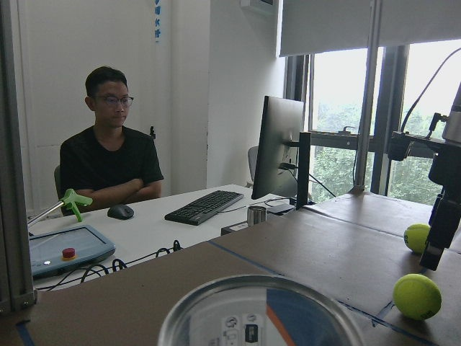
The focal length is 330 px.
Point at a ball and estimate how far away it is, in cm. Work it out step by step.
Position in the image: (416, 295)
Opposite edges: (401, 312), (432, 281)
Size in pixels = √((432 − 401)² + (312 − 281)²) = 44 px
Actual size ≈ 6.6 cm
Distance = focal length × actual size / size in pixels = 330 × 6.6 / 44 = 49.5 cm
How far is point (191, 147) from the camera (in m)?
2.594
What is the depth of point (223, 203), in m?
1.409
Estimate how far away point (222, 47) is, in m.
2.451
